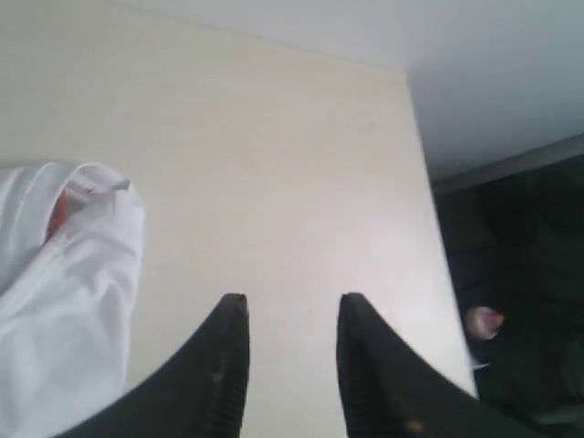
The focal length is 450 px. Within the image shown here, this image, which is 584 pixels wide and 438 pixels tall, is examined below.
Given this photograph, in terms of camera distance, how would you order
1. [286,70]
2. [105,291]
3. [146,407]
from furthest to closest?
[286,70] → [105,291] → [146,407]

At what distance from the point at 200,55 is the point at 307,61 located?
117 millimetres

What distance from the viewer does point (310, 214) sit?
1.357 feet

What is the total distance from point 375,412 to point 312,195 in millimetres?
345

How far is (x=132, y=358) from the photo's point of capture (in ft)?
1.013

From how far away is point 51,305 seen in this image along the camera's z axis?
292 millimetres

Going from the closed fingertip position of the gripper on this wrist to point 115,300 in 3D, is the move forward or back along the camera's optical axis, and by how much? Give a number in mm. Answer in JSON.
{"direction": "forward", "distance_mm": 191}

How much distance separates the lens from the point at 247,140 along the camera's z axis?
15.72 inches

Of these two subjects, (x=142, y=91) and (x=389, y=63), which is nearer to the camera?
(x=142, y=91)

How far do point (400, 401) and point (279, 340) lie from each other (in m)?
0.308

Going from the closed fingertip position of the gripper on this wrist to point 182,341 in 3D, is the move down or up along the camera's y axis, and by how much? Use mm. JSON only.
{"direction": "down", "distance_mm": 69}

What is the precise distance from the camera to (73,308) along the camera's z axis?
0.298 metres

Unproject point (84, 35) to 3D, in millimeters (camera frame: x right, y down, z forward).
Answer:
(-157, -126, 346)

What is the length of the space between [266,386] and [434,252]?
234 millimetres

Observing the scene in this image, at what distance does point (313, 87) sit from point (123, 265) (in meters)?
0.253

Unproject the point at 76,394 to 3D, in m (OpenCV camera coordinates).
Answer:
(-0.135, 0.123, 0.287)

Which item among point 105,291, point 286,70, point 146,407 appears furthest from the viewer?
point 286,70

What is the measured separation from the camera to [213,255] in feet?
1.165

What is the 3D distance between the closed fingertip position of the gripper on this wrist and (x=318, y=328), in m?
0.278

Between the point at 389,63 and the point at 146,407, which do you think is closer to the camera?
the point at 146,407

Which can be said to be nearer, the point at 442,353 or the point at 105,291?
the point at 105,291

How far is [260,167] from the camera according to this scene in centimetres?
39.9

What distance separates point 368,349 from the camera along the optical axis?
87 millimetres

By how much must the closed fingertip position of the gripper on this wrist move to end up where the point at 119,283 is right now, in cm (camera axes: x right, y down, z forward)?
(-12.1, 2.4, 19.5)

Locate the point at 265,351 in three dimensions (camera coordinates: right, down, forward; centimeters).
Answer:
(-2.0, 12.0, 35.7)

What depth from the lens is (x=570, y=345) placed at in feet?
4.682
